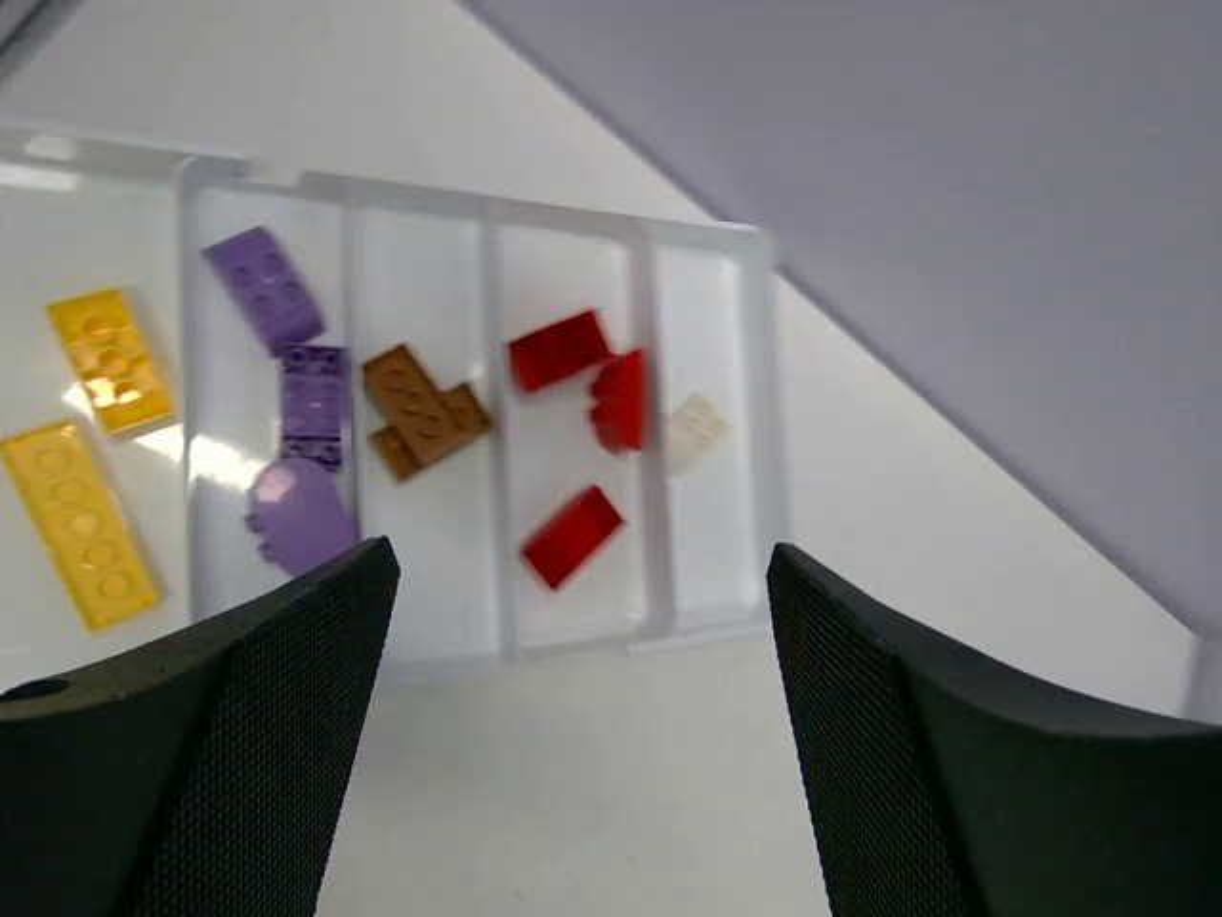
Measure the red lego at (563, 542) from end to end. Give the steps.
Real size ≈ 6.0 cm
Edges: (536, 570), (606, 500)
Size in the image = √((606 - 536)² + (570 - 500)²) = 99 px
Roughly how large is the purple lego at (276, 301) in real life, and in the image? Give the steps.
Real size ≈ 6.2 cm
Edges: (233, 237), (302, 340)
Size in the image = √((302 - 233)² + (340 - 237)²) = 124 px
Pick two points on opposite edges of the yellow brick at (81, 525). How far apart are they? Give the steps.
Real size ≈ 9.4 cm
Edges: (33, 431), (127, 616)
Size in the image = √((127 - 33)² + (616 - 431)²) = 208 px
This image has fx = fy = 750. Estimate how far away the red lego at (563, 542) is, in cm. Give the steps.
Distance = focal length × real size / size in the image = 750 × 6.0 / 99 = 45.5 cm
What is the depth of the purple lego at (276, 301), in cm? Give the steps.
Distance = focal length × real size / size in the image = 750 × 6.2 / 124 = 37.5 cm
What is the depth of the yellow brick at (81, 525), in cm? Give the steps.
Distance = focal length × real size / size in the image = 750 × 9.4 / 208 = 33.9 cm
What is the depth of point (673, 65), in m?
0.43
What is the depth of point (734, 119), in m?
0.44
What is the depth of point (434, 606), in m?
0.42
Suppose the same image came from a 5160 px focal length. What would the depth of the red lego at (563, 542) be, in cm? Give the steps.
Distance = focal length × real size / size in the image = 5160 × 6.0 / 99 = 312.7 cm
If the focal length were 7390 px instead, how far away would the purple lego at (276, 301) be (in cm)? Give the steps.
Distance = focal length × real size / size in the image = 7390 × 6.2 / 124 = 369.5 cm
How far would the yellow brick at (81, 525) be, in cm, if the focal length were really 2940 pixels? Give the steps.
Distance = focal length × real size / size in the image = 2940 × 9.4 / 208 = 132.9 cm
